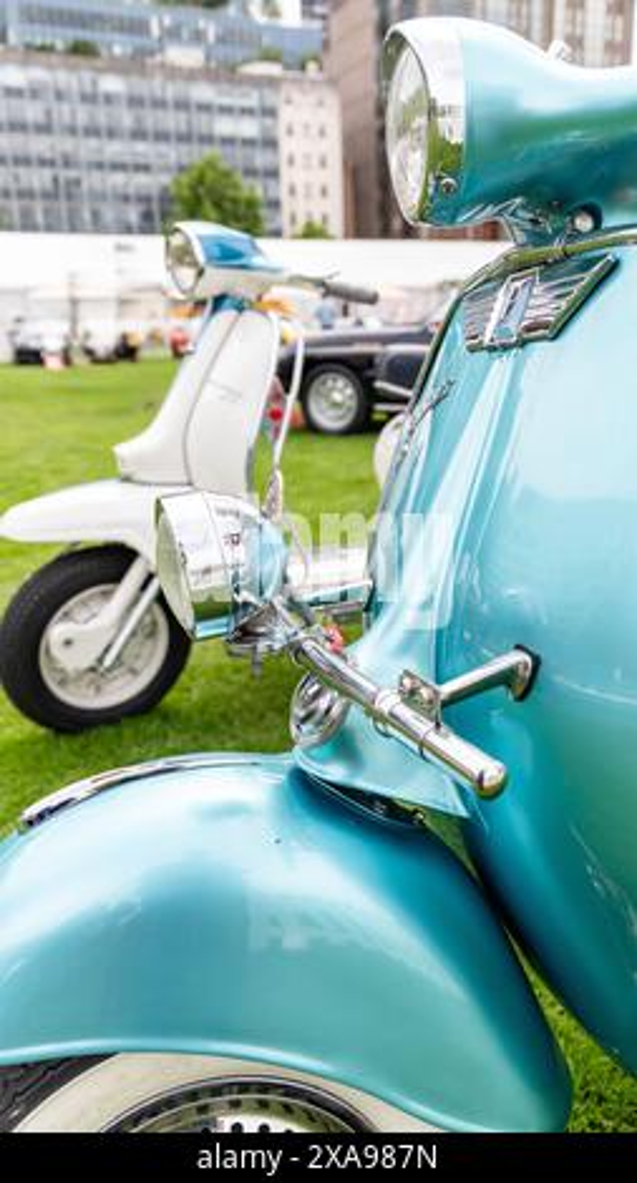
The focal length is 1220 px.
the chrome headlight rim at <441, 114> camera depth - 0.825 meters.
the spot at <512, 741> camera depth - 0.889 meters.
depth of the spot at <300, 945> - 0.867 meters.
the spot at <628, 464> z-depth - 0.840 meters.
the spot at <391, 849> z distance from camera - 0.944 meters.
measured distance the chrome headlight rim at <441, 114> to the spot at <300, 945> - 0.585 meters.
